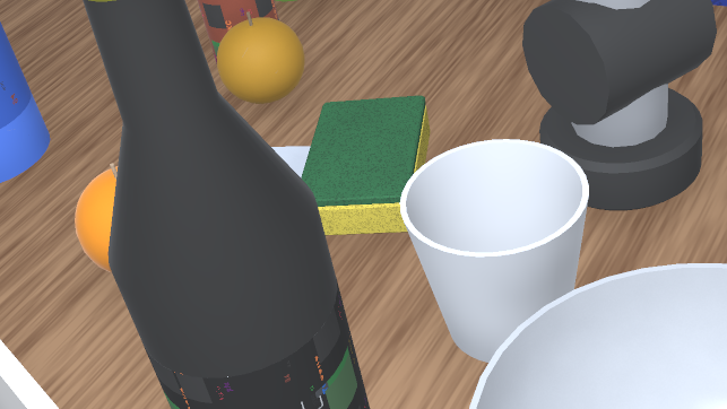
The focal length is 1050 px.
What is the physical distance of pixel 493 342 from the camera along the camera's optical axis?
53.2 cm

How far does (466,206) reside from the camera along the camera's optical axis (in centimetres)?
56.5

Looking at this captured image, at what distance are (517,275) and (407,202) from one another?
6.9cm

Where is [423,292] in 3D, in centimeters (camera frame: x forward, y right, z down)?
(59.8, 3.4, 5.0)

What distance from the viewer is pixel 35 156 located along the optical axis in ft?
2.56

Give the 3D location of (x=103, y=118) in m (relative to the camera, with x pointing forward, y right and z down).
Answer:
(0.814, -0.202, -0.067)

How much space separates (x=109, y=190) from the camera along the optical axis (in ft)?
2.03

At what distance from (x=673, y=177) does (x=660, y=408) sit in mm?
167

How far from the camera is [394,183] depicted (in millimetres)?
633

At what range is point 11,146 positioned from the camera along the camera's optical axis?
2.491 ft

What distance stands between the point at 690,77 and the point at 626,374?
295mm

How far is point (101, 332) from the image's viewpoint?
0.62 metres

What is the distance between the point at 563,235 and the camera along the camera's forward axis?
1.597ft

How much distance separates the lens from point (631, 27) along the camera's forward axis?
56.3 cm

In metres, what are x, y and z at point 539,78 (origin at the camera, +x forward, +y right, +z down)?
(0.614, 0.102, -0.073)
